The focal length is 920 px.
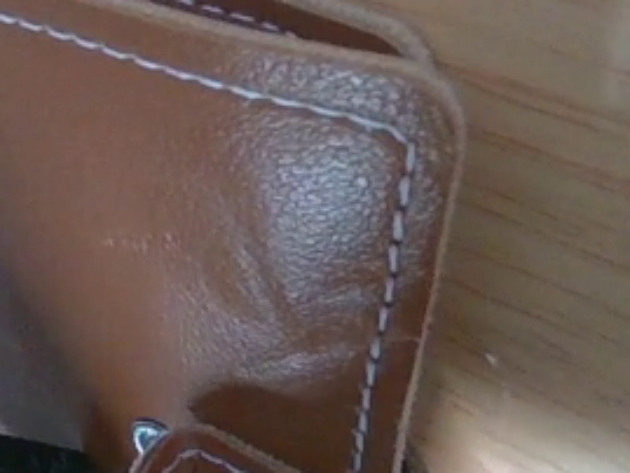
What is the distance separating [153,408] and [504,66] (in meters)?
0.053

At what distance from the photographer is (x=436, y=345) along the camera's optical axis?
0.299 feet

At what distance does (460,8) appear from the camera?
0.073m

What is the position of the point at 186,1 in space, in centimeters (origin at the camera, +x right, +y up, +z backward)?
(-1.2, 2.1, -8.3)

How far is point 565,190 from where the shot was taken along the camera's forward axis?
76mm

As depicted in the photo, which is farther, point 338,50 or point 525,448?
point 525,448

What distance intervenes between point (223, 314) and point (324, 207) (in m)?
0.018

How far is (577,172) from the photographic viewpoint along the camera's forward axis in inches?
2.93

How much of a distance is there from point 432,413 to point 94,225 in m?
0.039

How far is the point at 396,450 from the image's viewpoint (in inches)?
3.39

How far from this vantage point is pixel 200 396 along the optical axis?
9.6 cm

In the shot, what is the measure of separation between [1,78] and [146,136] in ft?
0.056

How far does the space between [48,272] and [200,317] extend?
0.021 metres

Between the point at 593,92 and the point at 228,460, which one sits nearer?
the point at 593,92

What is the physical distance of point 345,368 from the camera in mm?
84

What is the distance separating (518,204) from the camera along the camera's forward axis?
0.258 ft

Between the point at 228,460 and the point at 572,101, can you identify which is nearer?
the point at 572,101

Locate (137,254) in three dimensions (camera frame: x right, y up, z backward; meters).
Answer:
(-0.017, -0.002, -0.089)

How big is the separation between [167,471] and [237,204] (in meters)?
0.032

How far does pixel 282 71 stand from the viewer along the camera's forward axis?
0.071 metres

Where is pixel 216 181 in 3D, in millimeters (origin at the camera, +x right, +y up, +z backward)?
(-9, 5, -79)
